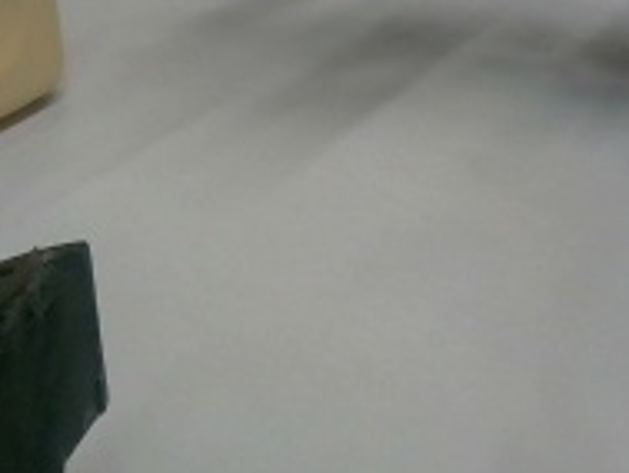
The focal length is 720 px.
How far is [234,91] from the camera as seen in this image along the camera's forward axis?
0.308m

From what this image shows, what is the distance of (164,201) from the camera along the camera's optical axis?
0.811ft

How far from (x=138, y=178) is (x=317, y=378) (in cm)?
10.5

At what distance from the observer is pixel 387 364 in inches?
7.80

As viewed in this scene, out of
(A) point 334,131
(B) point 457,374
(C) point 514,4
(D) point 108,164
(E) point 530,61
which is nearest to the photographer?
(B) point 457,374

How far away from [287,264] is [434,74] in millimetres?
151

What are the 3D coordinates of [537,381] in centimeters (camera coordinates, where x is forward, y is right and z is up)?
(19.6, 6.3, -4.1)

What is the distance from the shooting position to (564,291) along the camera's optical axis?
22.5 cm

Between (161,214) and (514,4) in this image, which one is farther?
(514,4)

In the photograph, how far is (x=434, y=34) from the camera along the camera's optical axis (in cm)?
37.0

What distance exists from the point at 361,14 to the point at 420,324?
0.733 ft

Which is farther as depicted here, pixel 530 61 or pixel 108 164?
pixel 530 61

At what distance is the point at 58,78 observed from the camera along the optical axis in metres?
0.286

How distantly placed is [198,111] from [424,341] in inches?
5.57

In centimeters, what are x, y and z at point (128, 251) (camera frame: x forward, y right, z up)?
(22.7, -5.6, -0.5)

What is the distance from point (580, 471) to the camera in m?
0.174

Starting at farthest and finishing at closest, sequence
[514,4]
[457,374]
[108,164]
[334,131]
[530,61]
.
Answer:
[514,4], [530,61], [334,131], [108,164], [457,374]

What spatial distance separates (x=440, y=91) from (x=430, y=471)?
19.7 cm

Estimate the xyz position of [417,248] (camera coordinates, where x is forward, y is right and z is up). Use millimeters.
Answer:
(237, 35, -4)

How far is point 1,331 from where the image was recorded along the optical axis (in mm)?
75

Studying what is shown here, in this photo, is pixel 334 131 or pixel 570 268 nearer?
pixel 570 268

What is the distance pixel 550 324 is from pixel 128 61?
0.212 meters

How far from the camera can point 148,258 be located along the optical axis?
225 mm
